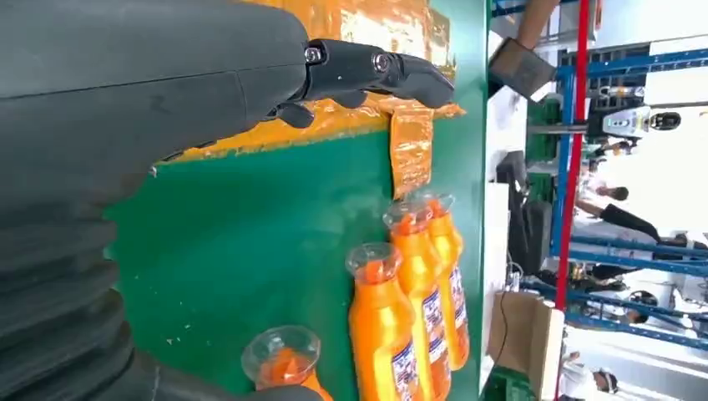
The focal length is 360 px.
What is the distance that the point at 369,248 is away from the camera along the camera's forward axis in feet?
1.329

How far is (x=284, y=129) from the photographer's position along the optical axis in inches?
12.02

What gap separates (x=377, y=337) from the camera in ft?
1.286

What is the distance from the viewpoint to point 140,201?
211mm

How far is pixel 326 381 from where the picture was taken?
0.384 m

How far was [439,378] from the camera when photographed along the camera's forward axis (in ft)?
1.675

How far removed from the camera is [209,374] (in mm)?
259

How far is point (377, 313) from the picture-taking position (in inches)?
15.37
